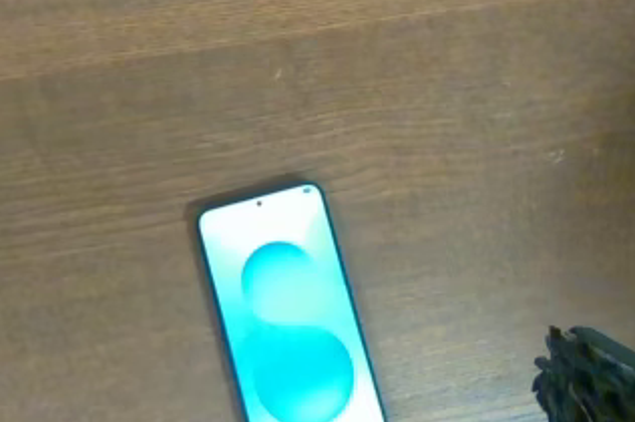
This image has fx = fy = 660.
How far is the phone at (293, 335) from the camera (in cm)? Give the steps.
Physical size ≈ 7.4 cm
Endpoints: (229, 354), (356, 318)
Apparent size = √((356 − 229)² + (354 − 318)²) = 132 px
Distance from the camera = focal length × physical size / apparent size = 660 × 7.4 / 132 = 37.0 cm
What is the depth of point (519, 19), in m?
0.424
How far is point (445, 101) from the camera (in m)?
0.408
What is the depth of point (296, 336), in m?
0.362
